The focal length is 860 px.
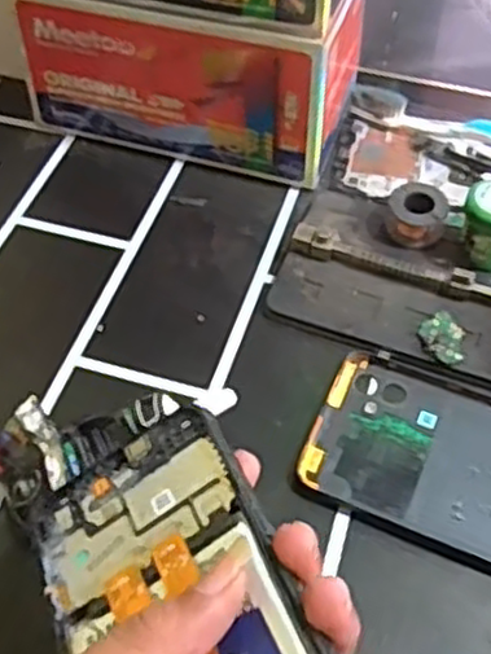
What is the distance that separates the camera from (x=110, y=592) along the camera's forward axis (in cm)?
26.8

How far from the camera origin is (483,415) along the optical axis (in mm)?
390

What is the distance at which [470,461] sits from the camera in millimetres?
377

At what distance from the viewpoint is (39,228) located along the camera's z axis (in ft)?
1.53

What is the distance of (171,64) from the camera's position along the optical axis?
447 millimetres

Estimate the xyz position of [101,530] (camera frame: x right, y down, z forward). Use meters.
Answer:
(-0.048, 0.067, 0.293)

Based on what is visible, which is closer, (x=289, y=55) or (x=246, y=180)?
(x=289, y=55)

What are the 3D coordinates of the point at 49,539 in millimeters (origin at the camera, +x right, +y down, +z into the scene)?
(-66, 71, 297)

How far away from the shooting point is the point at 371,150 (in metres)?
0.50

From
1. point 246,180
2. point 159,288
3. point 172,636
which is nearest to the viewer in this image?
point 172,636

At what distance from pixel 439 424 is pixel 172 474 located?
0.476 ft

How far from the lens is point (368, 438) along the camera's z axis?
385mm

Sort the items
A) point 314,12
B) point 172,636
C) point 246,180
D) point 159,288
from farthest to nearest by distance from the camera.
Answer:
point 246,180, point 159,288, point 314,12, point 172,636

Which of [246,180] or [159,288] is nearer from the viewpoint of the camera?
[159,288]

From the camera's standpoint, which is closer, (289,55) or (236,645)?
(236,645)

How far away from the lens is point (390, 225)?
0.45 m

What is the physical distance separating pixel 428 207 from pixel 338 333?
0.275 ft

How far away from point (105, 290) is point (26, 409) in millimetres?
94

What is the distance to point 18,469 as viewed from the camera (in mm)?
363

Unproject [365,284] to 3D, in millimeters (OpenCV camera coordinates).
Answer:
(60, -22, 427)

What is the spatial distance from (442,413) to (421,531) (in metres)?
0.06

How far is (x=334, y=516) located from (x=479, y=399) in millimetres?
88

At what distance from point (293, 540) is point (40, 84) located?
13.19 inches
